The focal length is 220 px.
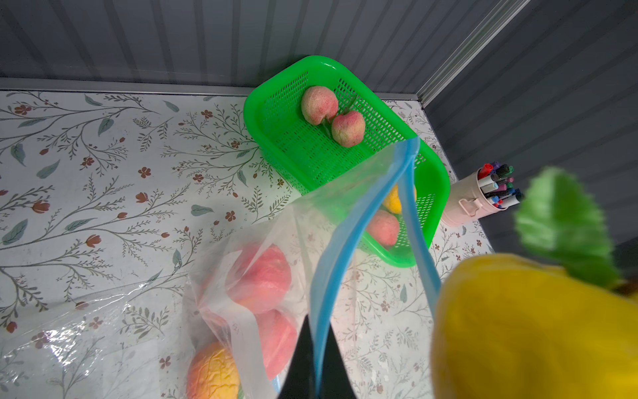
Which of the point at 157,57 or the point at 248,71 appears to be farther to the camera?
the point at 248,71

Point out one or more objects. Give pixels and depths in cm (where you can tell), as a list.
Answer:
- green basket (255,113): 35.1 cm
- blue zipper strip (345,238)

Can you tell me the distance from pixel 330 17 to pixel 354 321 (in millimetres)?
511

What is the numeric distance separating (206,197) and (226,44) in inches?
9.93

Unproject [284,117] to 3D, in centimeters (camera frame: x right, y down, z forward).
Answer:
(-6.9, -15.4, 45.2)

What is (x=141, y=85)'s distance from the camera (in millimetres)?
392

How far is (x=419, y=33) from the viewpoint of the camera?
0.52 m

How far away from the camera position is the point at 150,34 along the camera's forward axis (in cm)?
34.1

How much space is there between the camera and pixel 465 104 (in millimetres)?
639

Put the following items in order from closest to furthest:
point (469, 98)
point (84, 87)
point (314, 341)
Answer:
point (314, 341)
point (84, 87)
point (469, 98)

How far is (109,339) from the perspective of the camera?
0.27 metres

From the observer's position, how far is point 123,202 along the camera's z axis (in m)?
0.32

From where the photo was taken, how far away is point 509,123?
55.7 centimetres

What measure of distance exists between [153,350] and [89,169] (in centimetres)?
25.2

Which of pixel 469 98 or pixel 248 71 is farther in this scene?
pixel 469 98

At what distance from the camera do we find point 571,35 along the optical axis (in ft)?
1.48

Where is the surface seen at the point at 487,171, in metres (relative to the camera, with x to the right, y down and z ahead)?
(0.340, -0.053, 0.452)

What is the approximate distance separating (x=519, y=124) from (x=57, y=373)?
0.90 m
